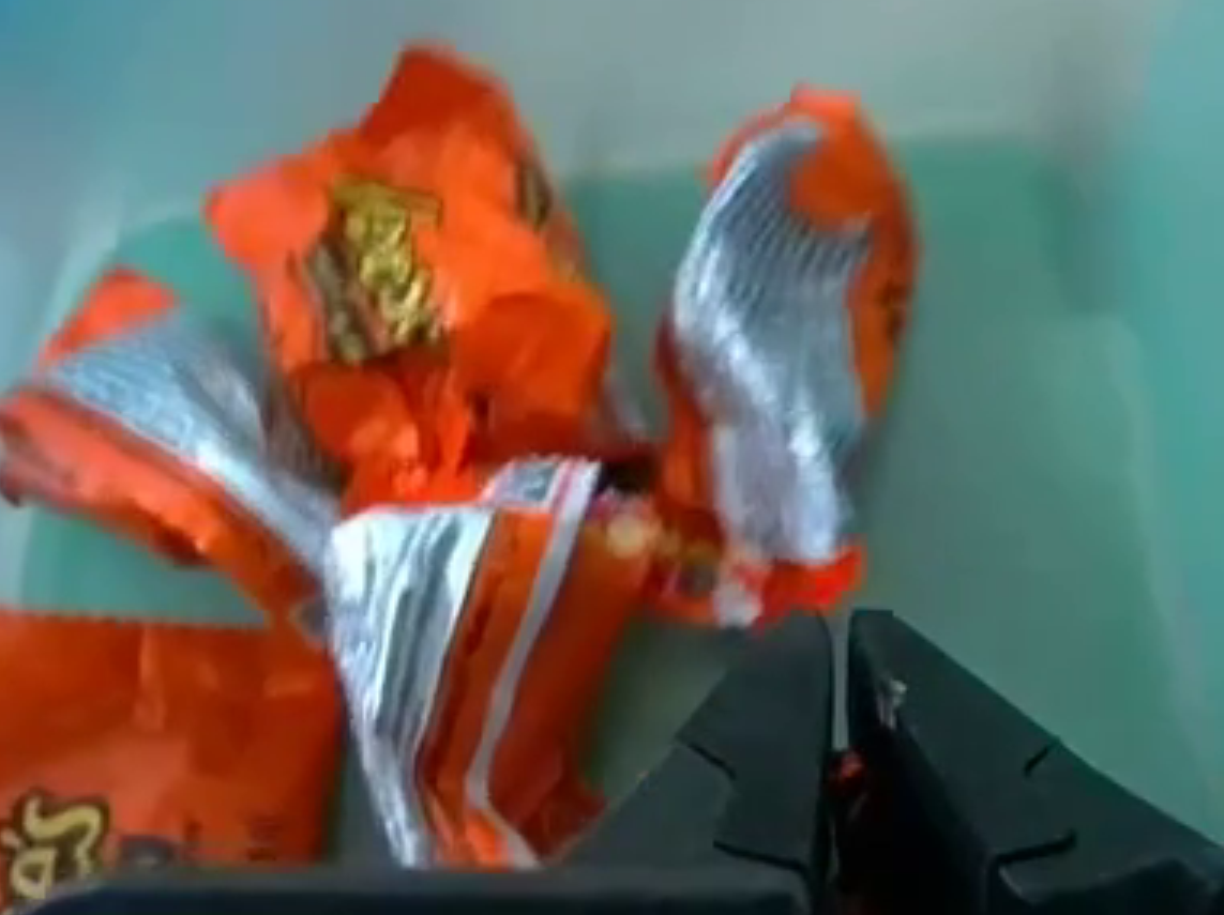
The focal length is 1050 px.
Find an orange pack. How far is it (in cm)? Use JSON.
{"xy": [149, 438], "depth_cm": 13.3}
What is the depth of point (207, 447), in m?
0.130
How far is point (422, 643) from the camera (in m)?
0.112
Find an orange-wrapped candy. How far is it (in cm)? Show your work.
Pixel: (399, 232)
Endpoints: (276, 358), (571, 222)
Span in the image = √((571 - 276)² + (358 - 222)²) = 325 px
Actual span ≈ 4.3 cm
Depth = focal length · actual span / span in the image = 1050 · 4.3 / 325 = 13.9 cm
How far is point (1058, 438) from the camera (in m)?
0.150
